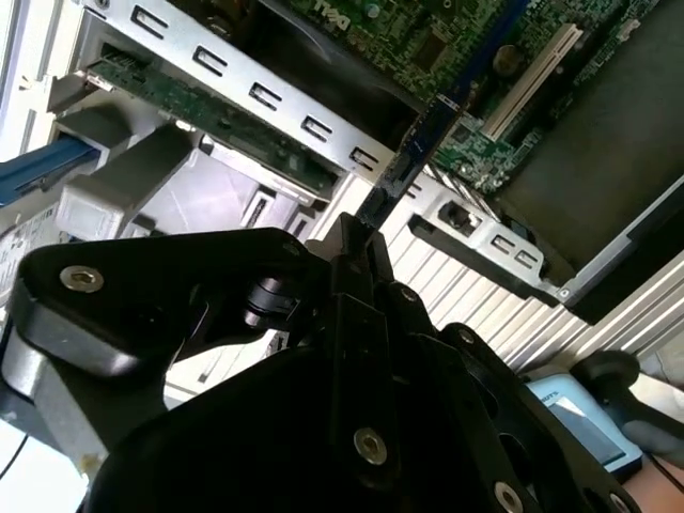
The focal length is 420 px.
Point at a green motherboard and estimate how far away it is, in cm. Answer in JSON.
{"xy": [188, 104], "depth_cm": 26.2}
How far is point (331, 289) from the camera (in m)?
0.104
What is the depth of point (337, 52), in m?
0.162
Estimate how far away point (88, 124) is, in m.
0.295
